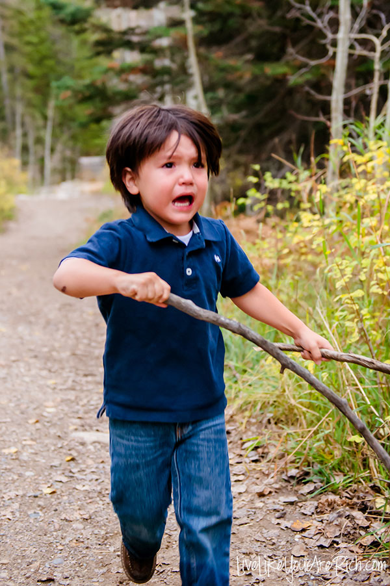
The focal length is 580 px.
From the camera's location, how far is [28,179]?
3806cm

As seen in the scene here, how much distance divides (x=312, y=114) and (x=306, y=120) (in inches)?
7.8

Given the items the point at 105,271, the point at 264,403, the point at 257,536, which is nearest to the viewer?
the point at 105,271

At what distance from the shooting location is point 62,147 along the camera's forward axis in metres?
48.5

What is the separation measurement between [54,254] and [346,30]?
799 cm

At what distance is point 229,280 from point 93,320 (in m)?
5.37

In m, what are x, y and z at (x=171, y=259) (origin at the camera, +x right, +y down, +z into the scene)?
(-0.08, -0.11, 1.91)

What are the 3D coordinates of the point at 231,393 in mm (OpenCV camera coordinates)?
(254, 694, 4023)

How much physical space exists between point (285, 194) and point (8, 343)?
183 inches

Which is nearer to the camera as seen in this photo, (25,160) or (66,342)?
(66,342)

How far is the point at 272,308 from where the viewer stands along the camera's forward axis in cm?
217

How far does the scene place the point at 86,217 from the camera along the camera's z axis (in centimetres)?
1800

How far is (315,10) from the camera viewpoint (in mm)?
8188

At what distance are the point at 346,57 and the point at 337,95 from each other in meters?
0.39

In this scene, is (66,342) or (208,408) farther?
(66,342)

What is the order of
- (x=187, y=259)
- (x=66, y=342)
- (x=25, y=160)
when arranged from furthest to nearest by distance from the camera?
(x=25, y=160) → (x=66, y=342) → (x=187, y=259)

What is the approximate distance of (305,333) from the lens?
6.66 feet

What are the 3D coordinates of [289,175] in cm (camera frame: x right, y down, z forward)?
(73, -90, 449)

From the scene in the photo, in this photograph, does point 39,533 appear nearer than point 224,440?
No

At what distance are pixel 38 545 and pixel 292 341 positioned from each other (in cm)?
197

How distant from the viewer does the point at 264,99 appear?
9289 mm

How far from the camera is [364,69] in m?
7.91

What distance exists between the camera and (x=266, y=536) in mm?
2793
